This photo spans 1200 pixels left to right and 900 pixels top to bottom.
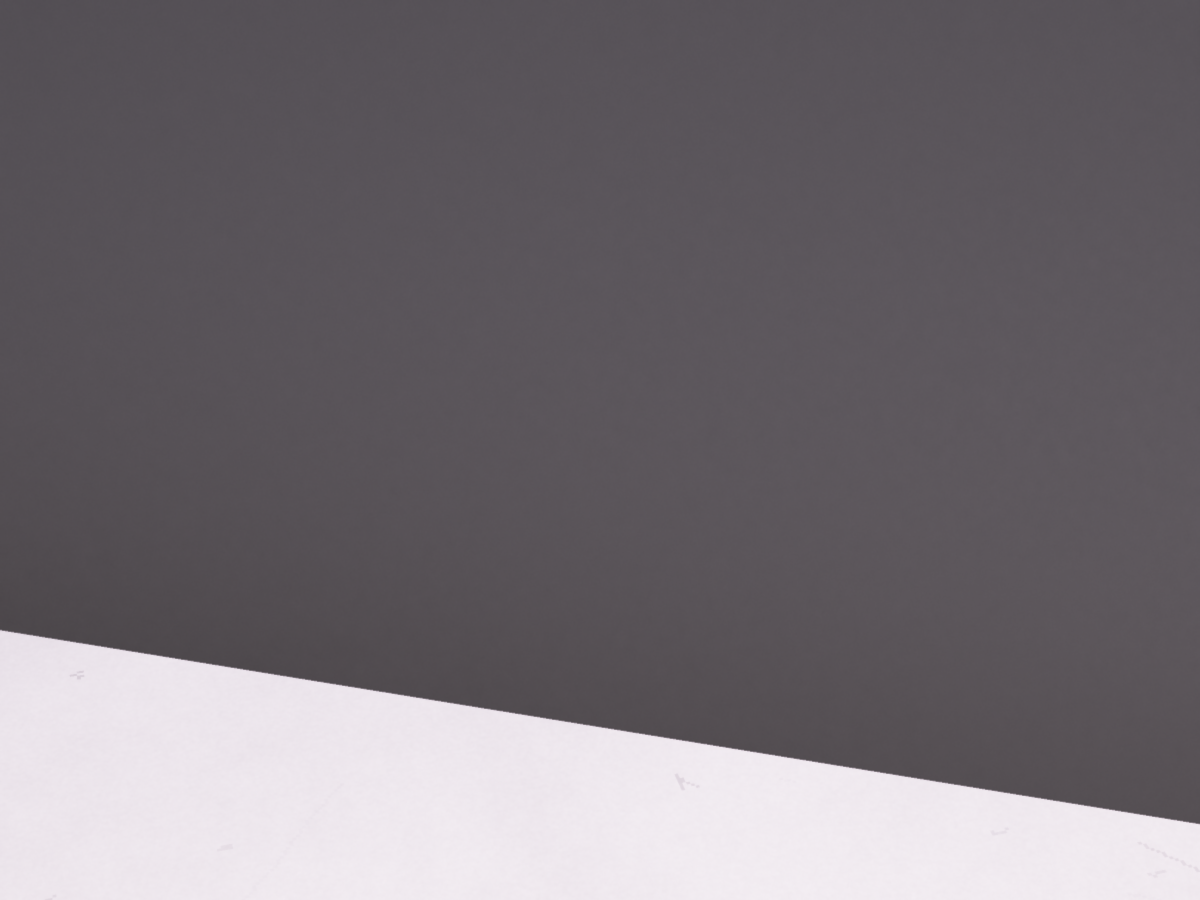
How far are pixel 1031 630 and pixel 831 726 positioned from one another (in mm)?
29

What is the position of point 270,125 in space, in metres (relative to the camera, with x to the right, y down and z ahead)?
(-0.037, -0.037, 0.236)

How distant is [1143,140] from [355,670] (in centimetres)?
12.3

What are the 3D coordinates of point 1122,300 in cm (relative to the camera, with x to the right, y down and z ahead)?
(5.5, -1.6, 21.9)

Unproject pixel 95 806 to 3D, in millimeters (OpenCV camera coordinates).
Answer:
(-62, 44, 256)

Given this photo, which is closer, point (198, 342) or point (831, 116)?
point (831, 116)

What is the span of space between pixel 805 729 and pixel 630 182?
0.07 m

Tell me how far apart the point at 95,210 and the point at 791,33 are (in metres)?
0.09

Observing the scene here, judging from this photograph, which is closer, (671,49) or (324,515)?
(671,49)

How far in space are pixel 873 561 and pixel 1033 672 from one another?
23 mm

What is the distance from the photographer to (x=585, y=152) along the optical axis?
22.7cm

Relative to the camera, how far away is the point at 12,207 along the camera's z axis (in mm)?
251

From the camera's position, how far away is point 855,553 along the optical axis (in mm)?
244

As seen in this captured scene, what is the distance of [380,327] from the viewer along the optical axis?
246mm

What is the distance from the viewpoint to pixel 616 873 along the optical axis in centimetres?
24.4

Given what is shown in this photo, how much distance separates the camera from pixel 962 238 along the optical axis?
220 mm

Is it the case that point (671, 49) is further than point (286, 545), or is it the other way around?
point (286, 545)

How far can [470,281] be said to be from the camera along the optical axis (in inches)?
9.42

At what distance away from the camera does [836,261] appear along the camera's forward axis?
0.740ft

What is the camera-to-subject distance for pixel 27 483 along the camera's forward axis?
273mm
